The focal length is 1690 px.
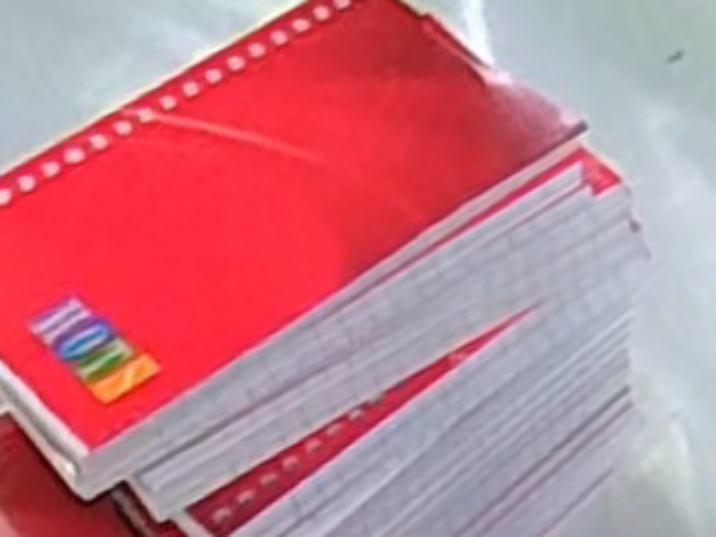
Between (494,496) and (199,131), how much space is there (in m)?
0.123

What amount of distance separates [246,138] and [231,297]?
0.151 feet

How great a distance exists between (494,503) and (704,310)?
0.403ft

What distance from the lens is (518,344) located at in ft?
1.310

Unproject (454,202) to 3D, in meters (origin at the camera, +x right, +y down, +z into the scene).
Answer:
(0.020, -0.014, 0.356)

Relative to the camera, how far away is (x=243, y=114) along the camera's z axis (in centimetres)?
38.6

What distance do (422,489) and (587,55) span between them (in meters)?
0.263

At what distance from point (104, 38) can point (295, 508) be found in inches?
11.53

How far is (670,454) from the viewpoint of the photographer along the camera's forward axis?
48.7 cm

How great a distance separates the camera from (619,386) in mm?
448

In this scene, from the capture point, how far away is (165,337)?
1.130 ft

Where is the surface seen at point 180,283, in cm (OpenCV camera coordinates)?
(-3.7, 0.3, 35.3)

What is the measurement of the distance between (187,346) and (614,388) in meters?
0.148

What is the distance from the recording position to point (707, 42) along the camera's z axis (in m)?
0.625

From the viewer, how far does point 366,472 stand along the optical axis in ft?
1.262

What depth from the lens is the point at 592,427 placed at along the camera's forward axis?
452mm

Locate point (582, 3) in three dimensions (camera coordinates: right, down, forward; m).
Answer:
(0.085, -0.100, 0.642)

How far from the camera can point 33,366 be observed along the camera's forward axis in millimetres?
342
